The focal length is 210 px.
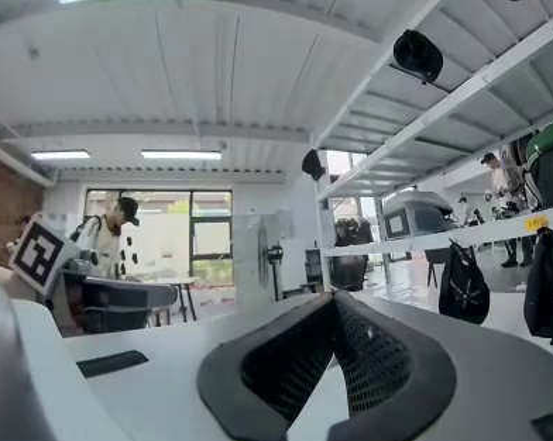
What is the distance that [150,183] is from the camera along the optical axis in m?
4.559

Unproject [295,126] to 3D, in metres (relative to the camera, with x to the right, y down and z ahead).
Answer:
(0.245, -1.413, 3.006)

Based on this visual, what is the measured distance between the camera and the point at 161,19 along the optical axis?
1310mm

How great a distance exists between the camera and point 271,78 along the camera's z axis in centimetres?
206.4

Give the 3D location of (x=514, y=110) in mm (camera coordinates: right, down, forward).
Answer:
(864, -393, 410)

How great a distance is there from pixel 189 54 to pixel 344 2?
151.7 centimetres

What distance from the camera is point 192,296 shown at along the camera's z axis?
4.183 meters

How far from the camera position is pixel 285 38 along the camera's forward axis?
1546mm

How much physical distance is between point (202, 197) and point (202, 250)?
1.108 metres

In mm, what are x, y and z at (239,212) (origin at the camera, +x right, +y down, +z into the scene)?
(-809, -174, 4706)

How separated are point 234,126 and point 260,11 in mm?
1883

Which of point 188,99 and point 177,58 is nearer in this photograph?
point 177,58

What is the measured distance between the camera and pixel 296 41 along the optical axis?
1.571 meters

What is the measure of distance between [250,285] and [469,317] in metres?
4.096

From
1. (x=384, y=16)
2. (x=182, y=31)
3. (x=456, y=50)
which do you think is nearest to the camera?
(x=456, y=50)

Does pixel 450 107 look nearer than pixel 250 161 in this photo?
Yes

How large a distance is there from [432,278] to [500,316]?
187.4 cm

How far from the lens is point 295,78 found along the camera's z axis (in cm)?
205.2

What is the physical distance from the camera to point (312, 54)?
170.1cm

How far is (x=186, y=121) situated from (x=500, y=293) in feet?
12.182

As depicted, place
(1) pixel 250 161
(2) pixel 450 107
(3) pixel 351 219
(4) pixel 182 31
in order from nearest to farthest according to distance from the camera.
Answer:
(2) pixel 450 107
(4) pixel 182 31
(1) pixel 250 161
(3) pixel 351 219

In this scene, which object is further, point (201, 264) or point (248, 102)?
point (201, 264)

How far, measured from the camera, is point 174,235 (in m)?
4.533
